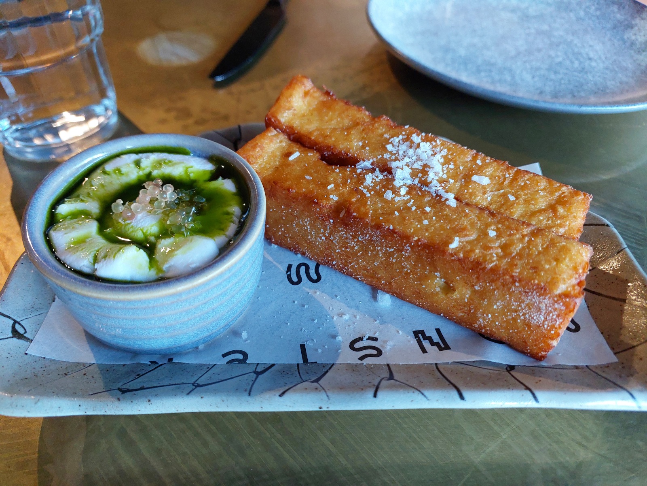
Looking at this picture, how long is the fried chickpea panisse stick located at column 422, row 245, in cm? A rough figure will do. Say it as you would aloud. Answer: thirteen centimetres
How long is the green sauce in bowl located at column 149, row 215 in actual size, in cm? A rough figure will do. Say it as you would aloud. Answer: six centimetres
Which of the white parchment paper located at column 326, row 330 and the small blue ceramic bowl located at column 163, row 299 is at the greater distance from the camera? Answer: the white parchment paper
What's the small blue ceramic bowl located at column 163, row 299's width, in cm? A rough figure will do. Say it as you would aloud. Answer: seven centimetres
